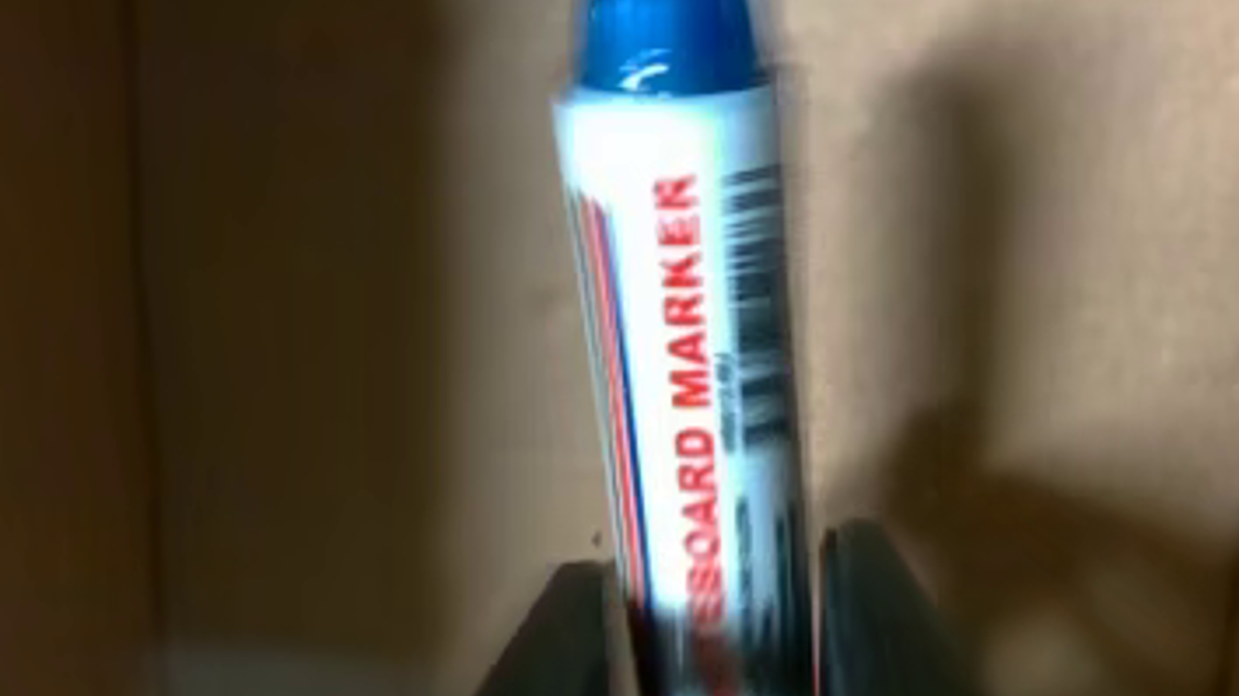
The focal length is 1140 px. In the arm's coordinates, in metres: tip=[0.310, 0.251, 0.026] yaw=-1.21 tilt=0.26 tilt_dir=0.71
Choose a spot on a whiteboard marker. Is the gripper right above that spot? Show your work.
Whiteboard marker: at (687, 358)
Going straight down, the gripper lands at: (701, 642)
Gap right in the image ≈ 0.000 m
Gap up in the image ≈ 0.029 m
Image right, in the arm's axes = (cos(yaw), sin(yaw)) = (cos(-1.21), sin(-1.21)) = (0.353, -0.936)
Image up, in the arm's axes = (-sin(yaw), cos(yaw)) = (0.936, 0.353)
Move = gap right × image right + gap up × image up = 0.000 × (0.353, -0.936) + 0.029 × (0.936, 0.353) = (0.027, 0.010) m
New position = tip + move = (0.310, 0.251) + (0.027, 0.010) = (0.337, 0.261) m
Distance to move = √(0.027² + 0.010²) = 0.029 m
Lined up (within 0.02 m)? 0.029 ≥ 0.02, so no
